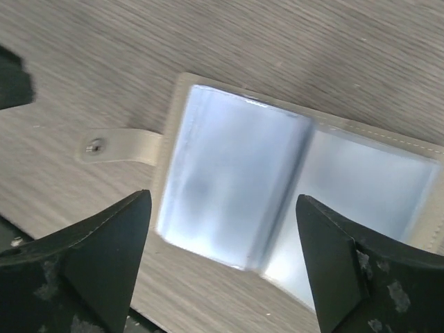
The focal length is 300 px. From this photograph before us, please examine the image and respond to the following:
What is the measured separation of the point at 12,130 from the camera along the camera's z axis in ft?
0.726

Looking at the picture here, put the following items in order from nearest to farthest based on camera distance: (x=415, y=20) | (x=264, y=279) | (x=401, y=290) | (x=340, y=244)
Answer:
(x=401, y=290) → (x=340, y=244) → (x=415, y=20) → (x=264, y=279)

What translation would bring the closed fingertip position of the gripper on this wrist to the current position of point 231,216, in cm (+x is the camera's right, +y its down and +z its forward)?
(0.6, 1.2, 2.8)

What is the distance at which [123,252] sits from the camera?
0.117 metres

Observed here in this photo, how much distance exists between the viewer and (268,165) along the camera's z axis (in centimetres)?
16.6

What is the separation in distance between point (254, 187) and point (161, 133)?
0.226 feet

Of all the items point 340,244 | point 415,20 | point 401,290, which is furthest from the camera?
point 415,20

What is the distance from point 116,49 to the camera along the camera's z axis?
0.623ft

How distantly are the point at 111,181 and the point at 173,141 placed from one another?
0.055 meters

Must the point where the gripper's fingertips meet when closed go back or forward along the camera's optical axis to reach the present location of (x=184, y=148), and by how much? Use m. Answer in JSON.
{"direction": "forward", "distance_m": 0.026}

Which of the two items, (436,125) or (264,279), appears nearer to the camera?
(436,125)

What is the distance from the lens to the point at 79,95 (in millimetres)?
202

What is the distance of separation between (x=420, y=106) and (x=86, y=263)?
0.167m

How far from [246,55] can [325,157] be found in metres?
0.072

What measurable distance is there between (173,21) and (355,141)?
12.5cm

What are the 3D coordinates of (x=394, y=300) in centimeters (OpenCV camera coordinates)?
(3.7, 2.9, 6.4)

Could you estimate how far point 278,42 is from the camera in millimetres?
165

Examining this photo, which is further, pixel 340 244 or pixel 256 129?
pixel 256 129

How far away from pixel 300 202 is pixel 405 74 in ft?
0.283

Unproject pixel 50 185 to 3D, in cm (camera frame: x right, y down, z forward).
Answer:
(-12.6, 1.4, 22.1)

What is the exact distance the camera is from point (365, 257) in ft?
0.252

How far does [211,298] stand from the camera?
20.2 centimetres

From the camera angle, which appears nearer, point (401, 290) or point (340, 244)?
point (401, 290)

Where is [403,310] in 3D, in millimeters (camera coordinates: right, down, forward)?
(38, 30, 61)

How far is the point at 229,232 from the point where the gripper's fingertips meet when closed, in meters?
0.037

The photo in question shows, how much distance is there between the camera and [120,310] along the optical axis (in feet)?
0.373

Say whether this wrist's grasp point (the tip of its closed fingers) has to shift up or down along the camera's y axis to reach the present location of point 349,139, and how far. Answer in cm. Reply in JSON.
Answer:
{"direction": "up", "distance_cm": 3.1}
